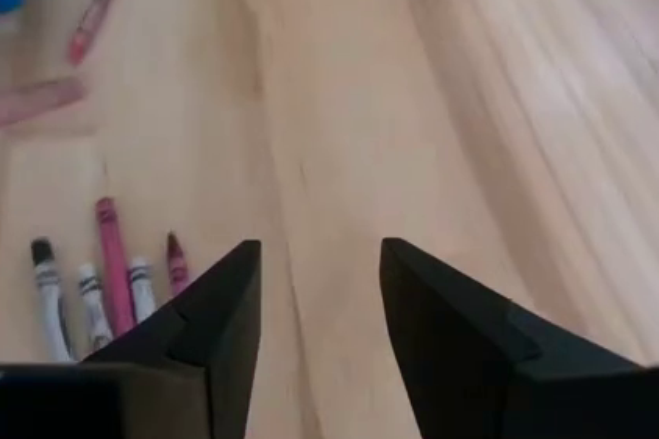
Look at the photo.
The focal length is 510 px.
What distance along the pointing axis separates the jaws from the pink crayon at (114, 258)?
102 mm
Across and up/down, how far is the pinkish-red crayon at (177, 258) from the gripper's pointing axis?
57 mm to the left / 63 mm down
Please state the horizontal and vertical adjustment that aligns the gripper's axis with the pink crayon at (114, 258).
84 mm to the left / 61 mm down
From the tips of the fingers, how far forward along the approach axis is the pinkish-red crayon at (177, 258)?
105 mm
